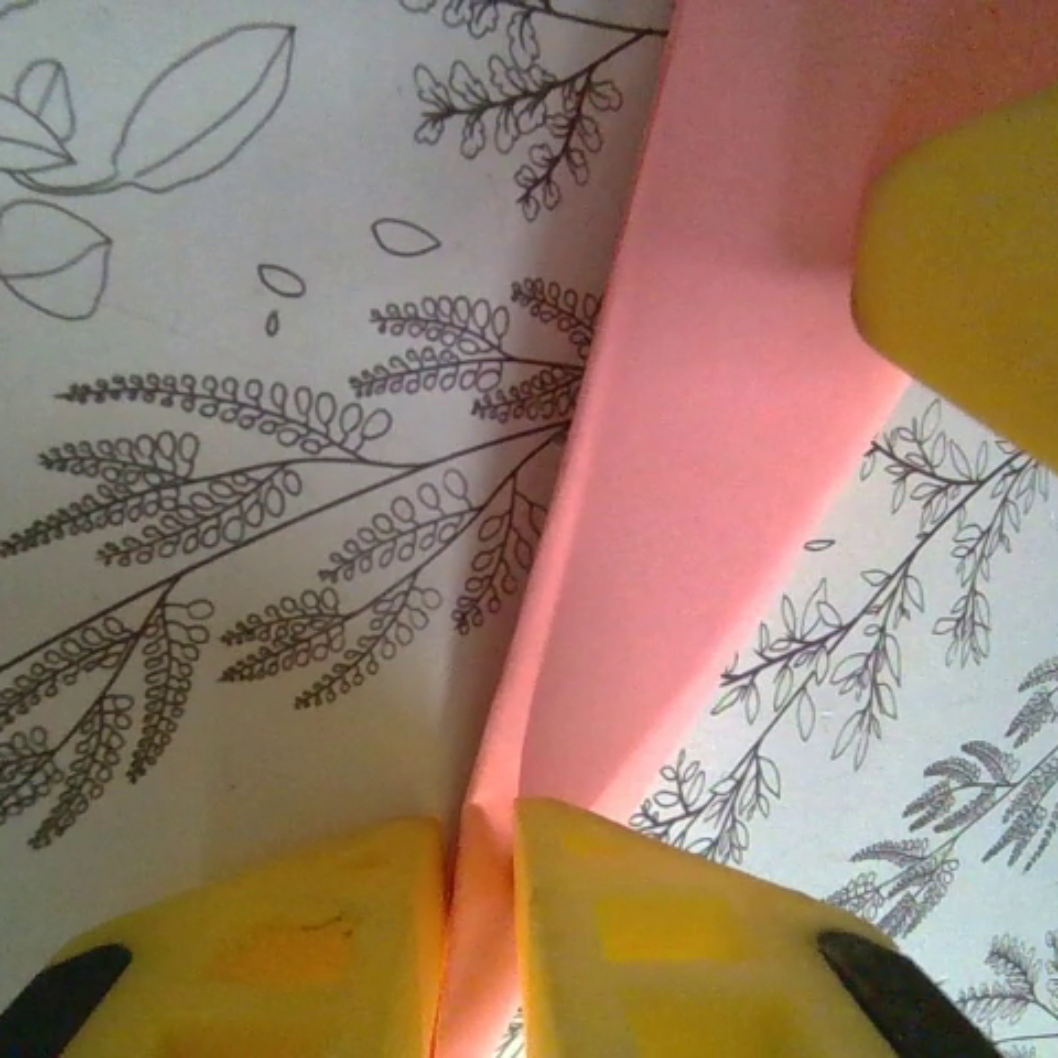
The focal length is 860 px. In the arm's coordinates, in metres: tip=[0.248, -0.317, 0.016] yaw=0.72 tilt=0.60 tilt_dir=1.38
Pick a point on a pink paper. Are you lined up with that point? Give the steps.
Pink paper: pixel (713, 508)
Going straight down, the gripper lands at: (471, 844)
Error right in the image ≈ 0.033 m
Error up in the image ≈ 0.035 m
Image right, in the arm's axes = (cos(yaw), sin(yaw)) = (cos(0.72), sin(0.72)) = (0.752, 0.659)
Image up, in the arm's axes = (-sin(yaw), cos(yaw)) = (-0.659, 0.752)
Move = error right * image right + error up * image up = 0.033 * (0.752, 0.659) + 0.035 * (-0.659, 0.752) = (0.002, 0.048) m
Goal = tip + move = (0.248, -0.317) + (0.002, 0.048) = (0.250, -0.269) m
Distance to move = sqrt(0.002^2 + 0.048^2) = 0.048 m
Lined up (within 0.02 m)? 0.048 >= 0.02, so no
